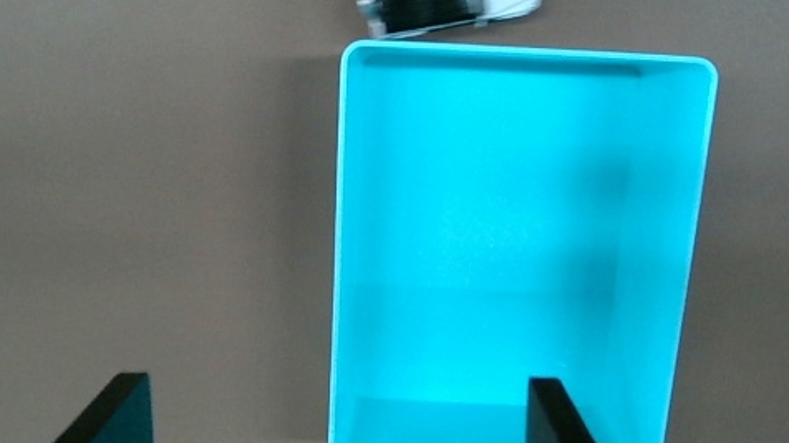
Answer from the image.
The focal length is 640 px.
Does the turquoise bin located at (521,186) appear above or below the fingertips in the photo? above
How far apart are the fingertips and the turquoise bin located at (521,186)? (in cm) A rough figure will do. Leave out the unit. 37
